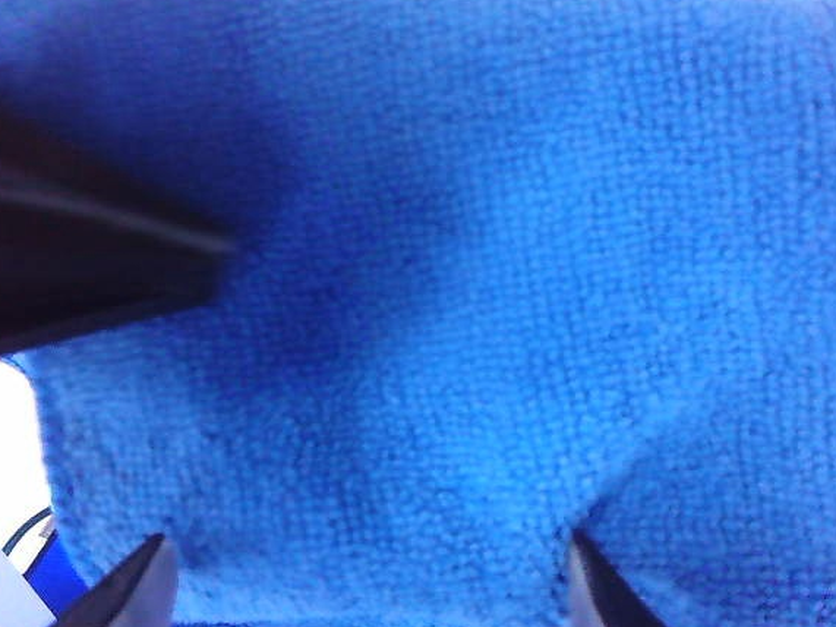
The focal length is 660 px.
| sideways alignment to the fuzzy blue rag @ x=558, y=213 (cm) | right: 2.7 |
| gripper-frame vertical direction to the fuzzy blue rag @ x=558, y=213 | up |
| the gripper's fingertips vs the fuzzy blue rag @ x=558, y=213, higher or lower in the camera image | lower |
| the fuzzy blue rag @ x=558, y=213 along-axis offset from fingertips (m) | 0.026 |
